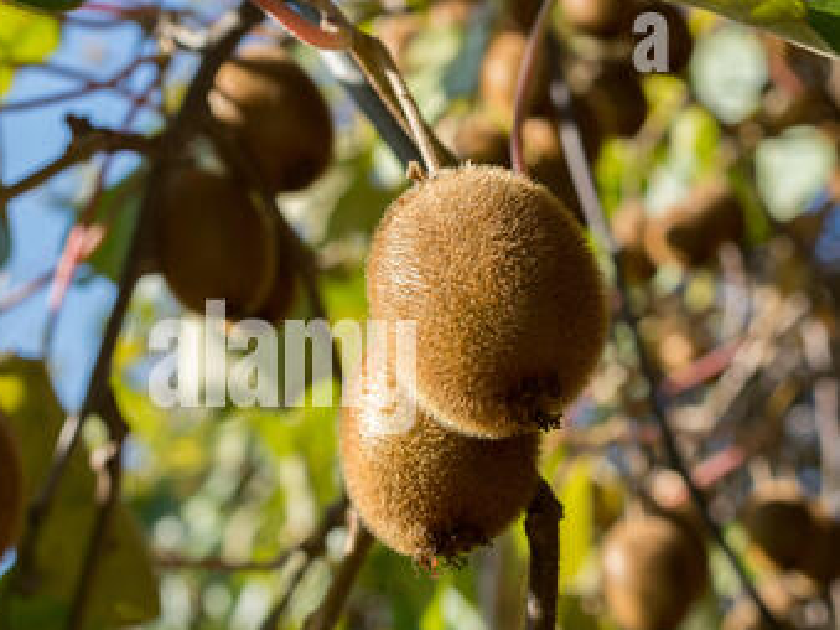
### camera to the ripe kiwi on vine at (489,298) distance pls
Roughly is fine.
Approx. 45 cm.

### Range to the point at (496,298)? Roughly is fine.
Approx. 45 cm.

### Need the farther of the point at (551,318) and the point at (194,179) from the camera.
The point at (194,179).

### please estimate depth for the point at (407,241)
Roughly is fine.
Approx. 47 cm.

